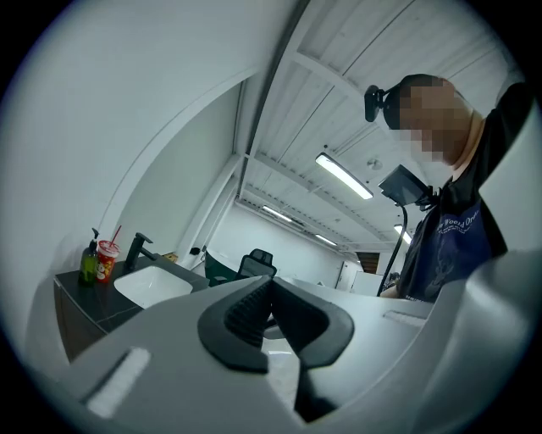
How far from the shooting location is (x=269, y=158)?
2.457 m

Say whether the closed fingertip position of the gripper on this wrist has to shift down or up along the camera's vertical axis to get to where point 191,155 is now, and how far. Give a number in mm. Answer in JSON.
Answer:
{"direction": "up", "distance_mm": 591}

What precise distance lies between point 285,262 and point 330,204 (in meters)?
3.078

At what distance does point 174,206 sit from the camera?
1105 millimetres

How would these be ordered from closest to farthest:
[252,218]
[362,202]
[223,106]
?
[223,106]
[362,202]
[252,218]

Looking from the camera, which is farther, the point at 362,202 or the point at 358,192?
the point at 362,202

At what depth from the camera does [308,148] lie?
72.77 inches

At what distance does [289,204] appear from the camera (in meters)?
4.150

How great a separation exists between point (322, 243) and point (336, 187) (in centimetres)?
343.2

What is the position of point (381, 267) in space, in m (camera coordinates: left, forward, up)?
(-4.174, 3.589, -1.905)

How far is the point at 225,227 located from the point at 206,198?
2.898m

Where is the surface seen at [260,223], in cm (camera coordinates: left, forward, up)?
(28.3, 499.8, -30.7)

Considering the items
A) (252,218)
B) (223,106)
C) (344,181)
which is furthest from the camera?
(252,218)

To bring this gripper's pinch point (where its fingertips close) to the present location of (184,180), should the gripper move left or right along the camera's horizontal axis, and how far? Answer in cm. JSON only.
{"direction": "left", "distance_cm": 80.4}

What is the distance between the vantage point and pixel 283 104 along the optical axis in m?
1.318

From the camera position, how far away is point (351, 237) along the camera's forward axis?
447.7 cm

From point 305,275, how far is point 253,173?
14.324 feet

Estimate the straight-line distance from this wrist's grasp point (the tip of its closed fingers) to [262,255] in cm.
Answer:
165.6

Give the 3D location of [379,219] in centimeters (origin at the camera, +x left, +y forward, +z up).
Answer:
(-279.4, 259.3, -8.9)

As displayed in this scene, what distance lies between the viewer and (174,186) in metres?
0.966

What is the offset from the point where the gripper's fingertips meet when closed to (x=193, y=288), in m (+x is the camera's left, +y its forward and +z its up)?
(0.449, 0.531, -0.383)

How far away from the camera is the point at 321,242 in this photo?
5190mm

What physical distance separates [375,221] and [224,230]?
4831 millimetres

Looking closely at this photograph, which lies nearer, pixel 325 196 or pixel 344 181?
pixel 344 181

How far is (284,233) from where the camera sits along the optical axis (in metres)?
5.115

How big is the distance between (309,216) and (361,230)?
176.1 cm

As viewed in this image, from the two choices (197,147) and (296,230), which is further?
(296,230)
